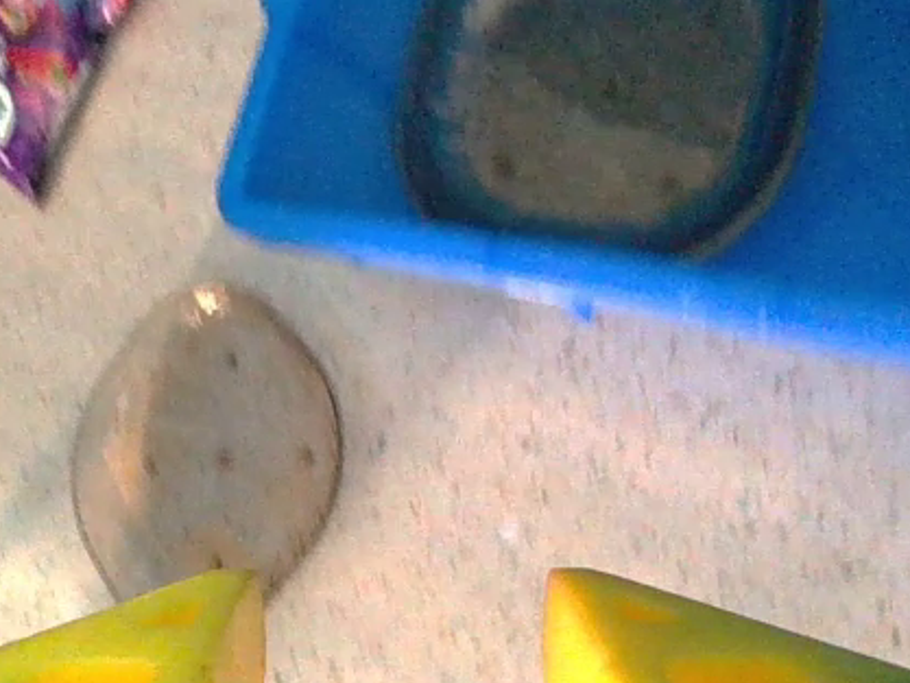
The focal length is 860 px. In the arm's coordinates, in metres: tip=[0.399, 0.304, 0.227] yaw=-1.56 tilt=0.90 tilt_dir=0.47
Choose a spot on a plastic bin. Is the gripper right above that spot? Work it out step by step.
Plastic bin: pixel (906, 245)
Where the gripper would land: (733, 584)
Gap right in the image ≈ 0.064 m
Gap up in the image ≈ 0.097 m
Image right, in the arm's axes = (cos(yaw), sin(yaw)) = (cos(-1.56), sin(-1.56)) = (0.011, -1.000)
Image up, in the arm's axes = (-sin(yaw), cos(yaw)) = (1.000, 0.011)
Move = gap right × image right + gap up × image up = 0.064 × (0.011, -1.000) + 0.097 × (1.000, 0.011) = (0.098, -0.063) m
Target = tip + move = (0.399, 0.304) + (0.098, -0.063) = (0.497, 0.241) m
Length of the move = √(0.098² + (-0.063)²) = 0.117 m
Lined up (within 0.02 m)? 0.117 ≥ 0.02, so no
